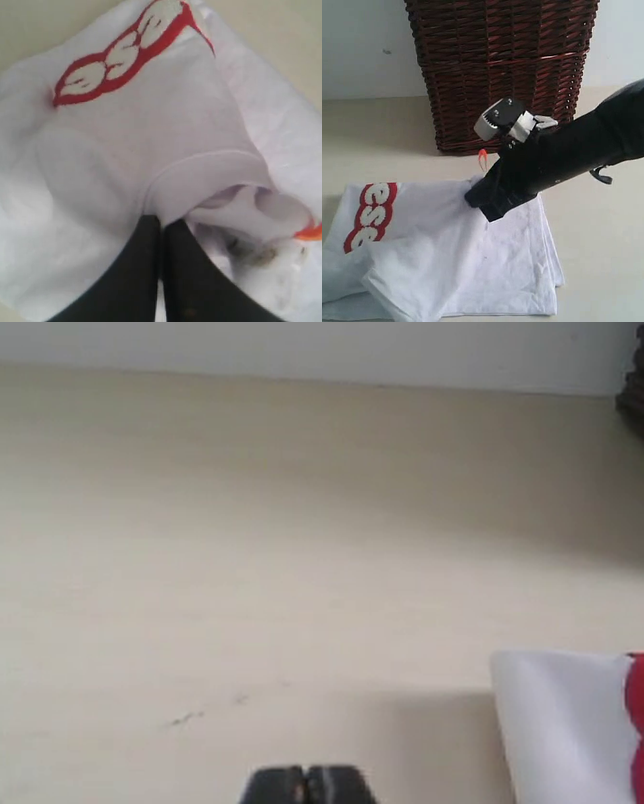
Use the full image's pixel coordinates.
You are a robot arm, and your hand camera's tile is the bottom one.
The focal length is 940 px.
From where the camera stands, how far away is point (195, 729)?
14.93 inches

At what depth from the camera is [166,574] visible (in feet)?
1.546

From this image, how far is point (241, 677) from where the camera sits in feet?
1.342

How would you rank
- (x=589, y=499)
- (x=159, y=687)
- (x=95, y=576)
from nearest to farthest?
(x=159, y=687), (x=95, y=576), (x=589, y=499)

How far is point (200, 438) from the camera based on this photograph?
1.984 ft

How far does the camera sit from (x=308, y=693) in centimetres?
40.4

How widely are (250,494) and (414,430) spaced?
145mm

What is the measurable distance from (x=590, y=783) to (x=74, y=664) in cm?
21.7

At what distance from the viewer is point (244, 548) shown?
499mm

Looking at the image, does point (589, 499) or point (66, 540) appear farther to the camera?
point (589, 499)

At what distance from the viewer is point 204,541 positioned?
50.0 centimetres

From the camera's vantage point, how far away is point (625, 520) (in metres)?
0.553

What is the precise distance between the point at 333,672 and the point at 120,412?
29.2 centimetres

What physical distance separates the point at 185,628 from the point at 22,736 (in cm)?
9.5

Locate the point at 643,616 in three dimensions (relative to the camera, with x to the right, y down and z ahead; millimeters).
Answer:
(158, 27, 472)

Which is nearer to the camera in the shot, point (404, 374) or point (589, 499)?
point (589, 499)

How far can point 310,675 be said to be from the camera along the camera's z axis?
0.413m

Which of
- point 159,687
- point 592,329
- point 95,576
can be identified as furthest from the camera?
point 592,329

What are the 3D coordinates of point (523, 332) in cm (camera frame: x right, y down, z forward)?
(14.3, -16.3, 68.1)

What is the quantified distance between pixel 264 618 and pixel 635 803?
0.187m

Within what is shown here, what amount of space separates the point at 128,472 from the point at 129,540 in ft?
0.250

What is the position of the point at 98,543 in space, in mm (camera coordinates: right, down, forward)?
(-116, -10, 490)

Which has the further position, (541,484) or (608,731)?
(541,484)
